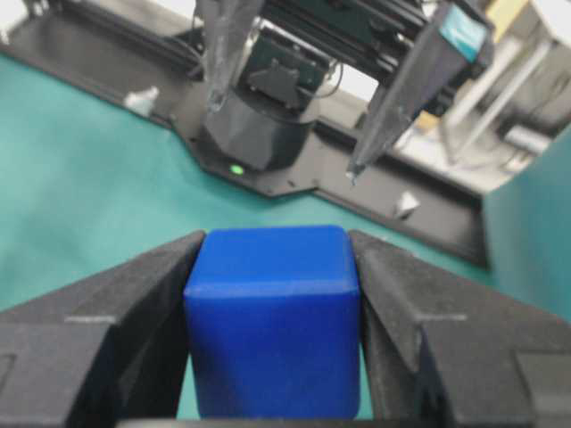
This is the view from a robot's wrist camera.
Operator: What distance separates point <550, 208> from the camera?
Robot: 66.8 cm
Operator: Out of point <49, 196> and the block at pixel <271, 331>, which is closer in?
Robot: The block at pixel <271, 331>
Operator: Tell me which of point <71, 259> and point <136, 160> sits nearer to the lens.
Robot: Point <71, 259>
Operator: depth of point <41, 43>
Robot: 66.0 cm
